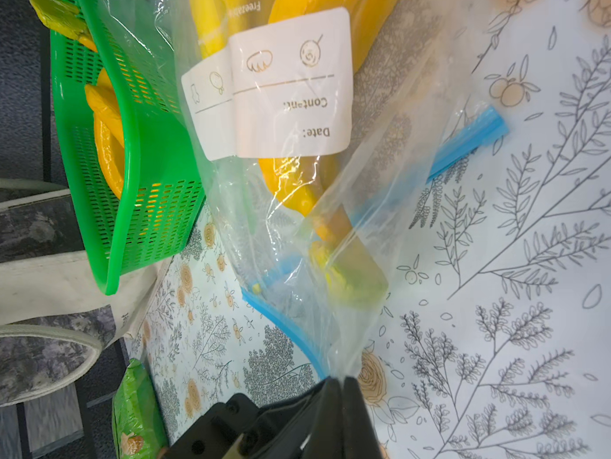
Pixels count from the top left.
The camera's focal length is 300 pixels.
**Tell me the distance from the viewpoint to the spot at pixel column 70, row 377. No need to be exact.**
Its depth is about 49 centimeters.

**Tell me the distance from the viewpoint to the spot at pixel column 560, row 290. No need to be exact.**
Its depth is about 12 centimeters.

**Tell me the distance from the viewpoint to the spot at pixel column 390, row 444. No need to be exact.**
Its depth is about 21 centimeters.

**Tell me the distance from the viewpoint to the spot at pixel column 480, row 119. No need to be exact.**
Its depth is about 14 centimeters.

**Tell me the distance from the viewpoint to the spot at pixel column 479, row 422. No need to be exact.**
Its depth is about 16 centimeters.

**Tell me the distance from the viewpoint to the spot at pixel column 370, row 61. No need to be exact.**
Its depth is about 18 centimeters.

